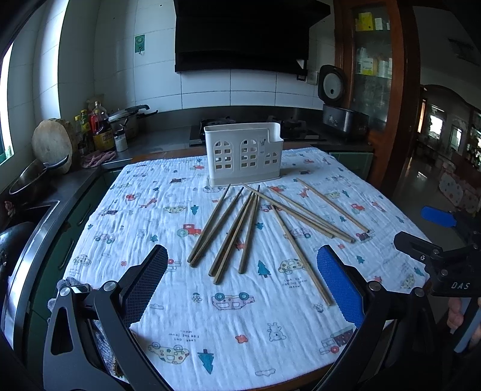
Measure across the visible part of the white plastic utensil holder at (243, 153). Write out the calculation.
Real size ≈ 19.1 cm
Edge pixels: (206, 157), (282, 150)
Size in the image = √((282 - 206)² + (157 - 150)²) = 76 px
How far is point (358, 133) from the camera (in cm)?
98.4
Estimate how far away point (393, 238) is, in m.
0.29
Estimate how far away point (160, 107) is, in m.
1.06
